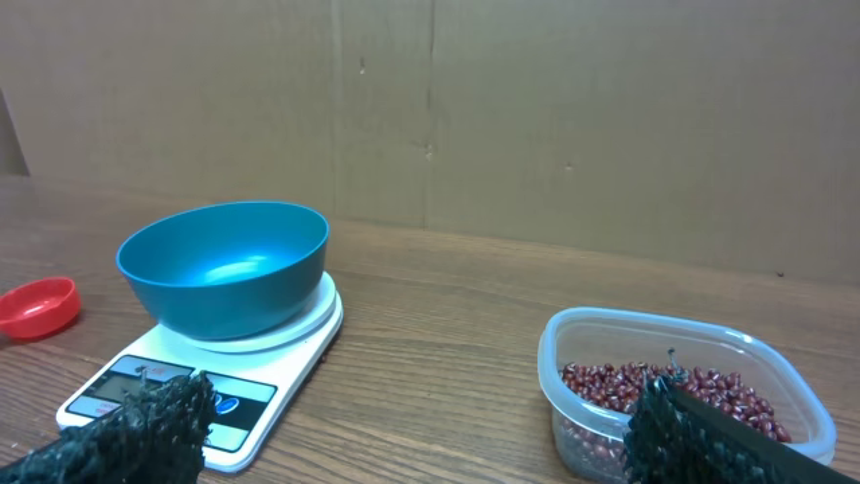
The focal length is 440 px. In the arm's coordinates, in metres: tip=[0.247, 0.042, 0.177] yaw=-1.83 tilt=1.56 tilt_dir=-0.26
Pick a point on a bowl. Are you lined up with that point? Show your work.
Bowl: at (219, 266)
Spot straight below the gripper: below the picture
Gap right in the picture ≈ -0.203 m
Gap up in the picture ≈ 0.309 m
Picture right, in the arm's axes = (cos(yaw), sin(yaw)) = (cos(-1.83), sin(-1.83)) = (-0.256, -0.967)
Picture up, in the arm's axes = (-sin(yaw), cos(yaw)) = (0.967, -0.256)
Move = gap right × picture right + gap up × picture up = -0.203 × (-0.256, -0.967) + 0.309 × (0.967, -0.256) = (0.351, 0.117) m
Goal = tip + move = (0.247, 0.042) + (0.351, 0.117) = (0.598, 0.159) m
Length of the move = √(0.351² + 0.117²) = 0.370 m
Lined up (within 0.02 m)? 0.370 ≥ 0.02, so no
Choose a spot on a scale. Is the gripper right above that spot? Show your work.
Scale: at (258, 367)
Spot straight below the gripper: below the picture
Gap right in the picture ≈ -0.126 m
Gap up in the picture ≈ 0.193 m
Picture right, in the arm's axes = (cos(yaw), sin(yaw)) = (cos(-1.83), sin(-1.83)) = (-0.256, -0.967)
Picture up, in the arm's axes = (-sin(yaw), cos(yaw)) = (0.967, -0.256)
Move = gap right × picture right + gap up × picture up = -0.126 × (-0.256, -0.967) + 0.193 × (0.967, -0.256) = (0.219, 0.072) m
Goal = tip + move = (0.247, 0.042) + (0.219, 0.072) = (0.466, 0.114) m
Length of the move = √(0.219² + 0.072²) = 0.231 m
Lined up (within 0.02 m)? 0.231 ≥ 0.02, so no
